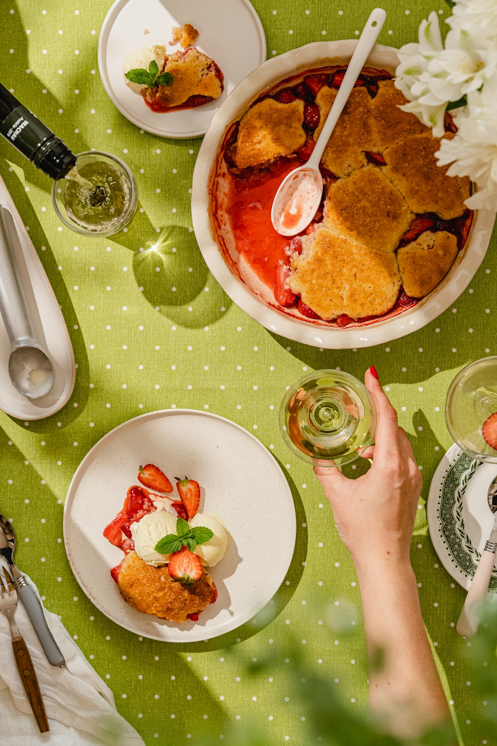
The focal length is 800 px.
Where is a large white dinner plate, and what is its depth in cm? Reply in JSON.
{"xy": [226, 497], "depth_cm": 75.5}
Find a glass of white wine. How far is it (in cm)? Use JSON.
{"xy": [328, 418], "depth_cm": 73.0}
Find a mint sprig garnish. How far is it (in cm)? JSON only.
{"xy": [183, 538], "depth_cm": 72.8}
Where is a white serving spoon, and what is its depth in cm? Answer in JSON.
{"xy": [309, 175], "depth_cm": 71.7}
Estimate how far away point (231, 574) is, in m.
0.753
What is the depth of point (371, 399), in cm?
71.6
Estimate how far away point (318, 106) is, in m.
0.716
